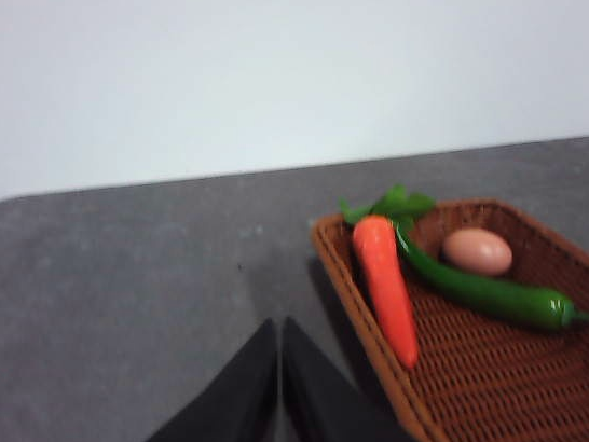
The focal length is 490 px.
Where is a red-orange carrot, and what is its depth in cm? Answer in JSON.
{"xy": [373, 232], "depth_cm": 41.6}
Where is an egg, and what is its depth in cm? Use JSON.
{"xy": [477, 250], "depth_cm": 42.5}
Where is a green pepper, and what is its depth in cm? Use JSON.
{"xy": [538, 307], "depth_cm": 35.6}
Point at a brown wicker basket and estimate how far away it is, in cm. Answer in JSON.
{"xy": [498, 394], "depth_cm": 32.3}
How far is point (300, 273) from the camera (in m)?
0.492
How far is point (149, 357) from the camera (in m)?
0.391
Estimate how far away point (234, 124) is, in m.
0.733
